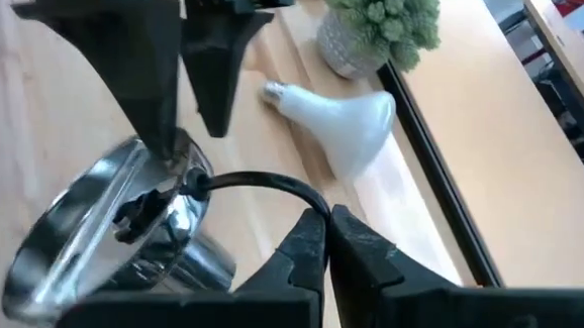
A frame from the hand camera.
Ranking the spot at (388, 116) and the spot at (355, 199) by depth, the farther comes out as the spot at (355, 199).
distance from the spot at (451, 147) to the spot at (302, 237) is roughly 0.508m
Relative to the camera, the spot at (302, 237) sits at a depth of 0.081m.
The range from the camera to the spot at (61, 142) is 0.217m.
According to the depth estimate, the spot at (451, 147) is 0.520m from the camera.
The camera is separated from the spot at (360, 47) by 0.359m.
